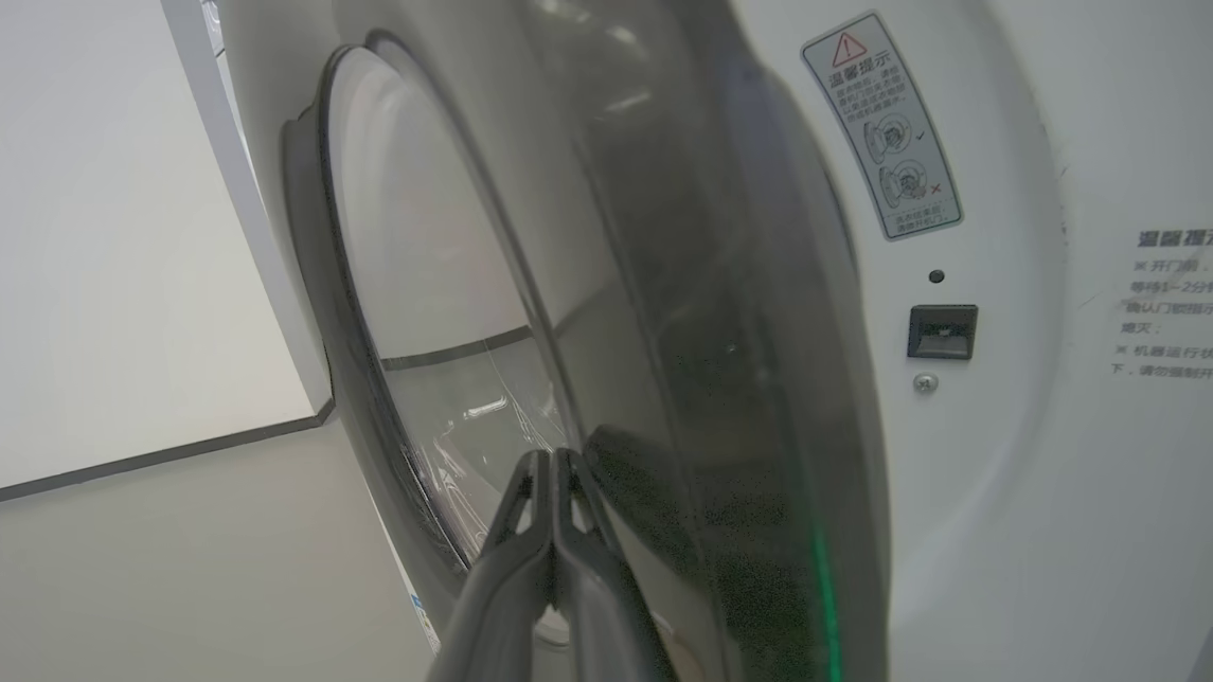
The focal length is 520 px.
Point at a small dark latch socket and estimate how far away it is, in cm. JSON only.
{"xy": [942, 330], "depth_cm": 16.6}
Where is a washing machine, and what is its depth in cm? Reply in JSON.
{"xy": [1022, 476], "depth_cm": 16.3}
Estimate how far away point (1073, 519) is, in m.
0.151
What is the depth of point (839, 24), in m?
0.151
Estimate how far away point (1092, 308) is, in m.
0.133
